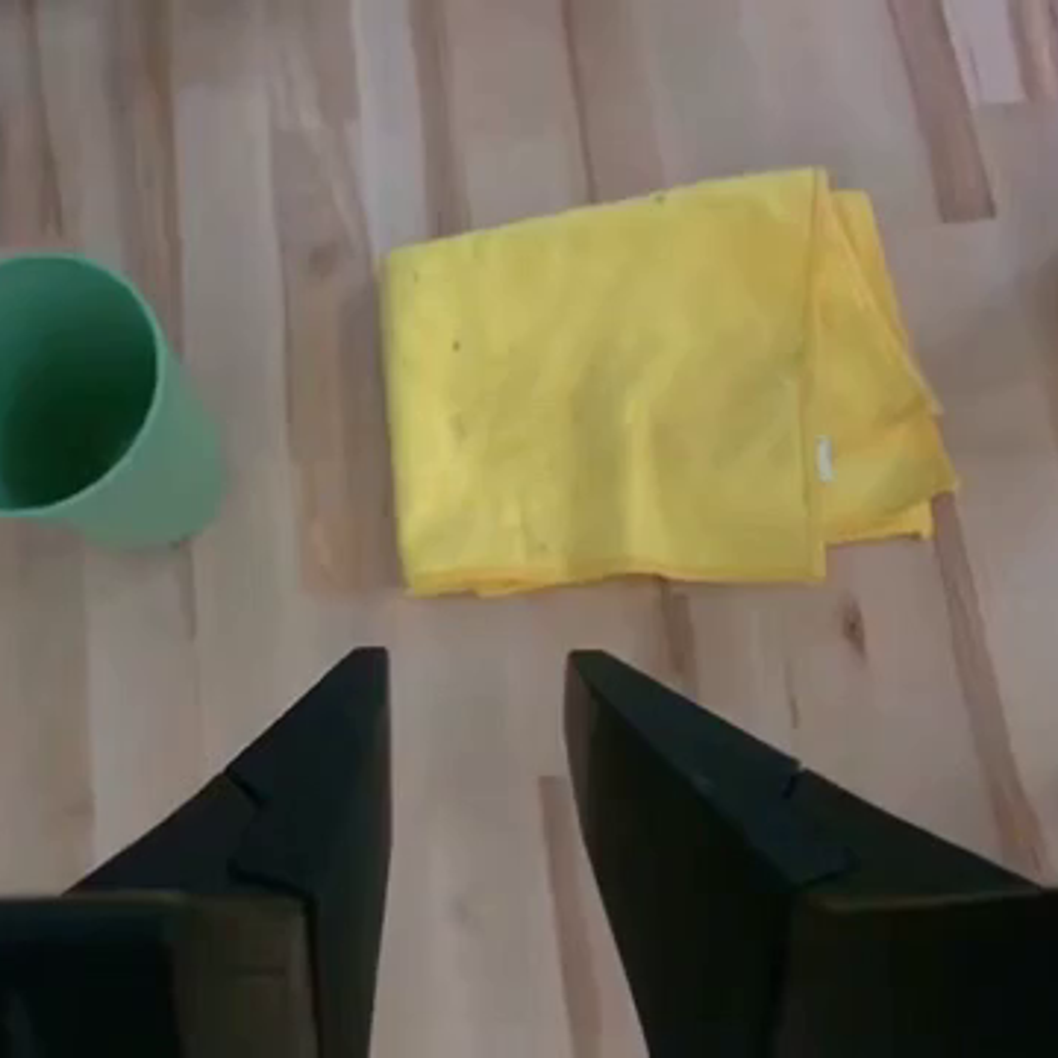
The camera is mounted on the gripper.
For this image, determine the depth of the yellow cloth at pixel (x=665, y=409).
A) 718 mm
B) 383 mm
B
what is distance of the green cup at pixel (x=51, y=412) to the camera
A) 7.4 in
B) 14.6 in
B
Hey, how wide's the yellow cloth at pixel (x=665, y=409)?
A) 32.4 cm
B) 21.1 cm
B
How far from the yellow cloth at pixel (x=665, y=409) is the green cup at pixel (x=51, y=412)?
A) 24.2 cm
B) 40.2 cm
A
